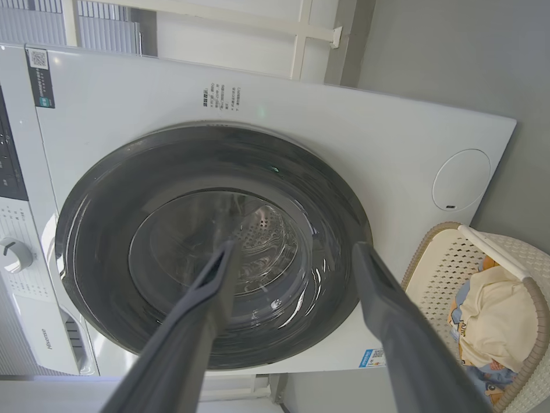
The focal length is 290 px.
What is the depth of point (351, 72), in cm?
103.0
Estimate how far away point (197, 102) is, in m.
0.349
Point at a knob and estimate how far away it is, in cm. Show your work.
Pixel: (9, 255)
Edge pixels: (2, 239), (20, 270)
Span in the image = √((20 − 2)² + (270 − 239)²) = 36 px
True span ≈ 5.2 cm
Depth = focal length × true span ÷ span in the image = 290 × 5.2 ÷ 36 = 41.9 cm
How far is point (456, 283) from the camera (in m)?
0.497
